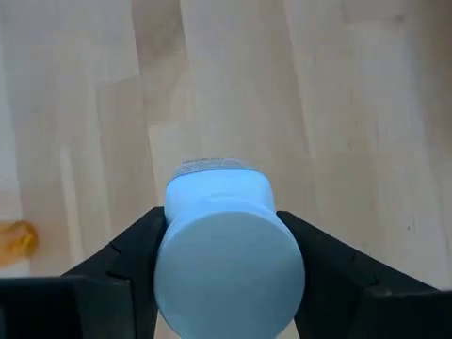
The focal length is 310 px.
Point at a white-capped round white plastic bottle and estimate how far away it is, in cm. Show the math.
Location: (230, 271)
Edge pixels: (159, 249), (298, 249)
Size in pixels = 298 - 159 = 139 px
True size ≈ 3.5 cm
Distance = focal length × true size / size in pixels = 310 × 3.5 / 139 = 7.8 cm
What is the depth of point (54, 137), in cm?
30.1
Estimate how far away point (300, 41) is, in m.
0.269
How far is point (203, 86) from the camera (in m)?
0.281
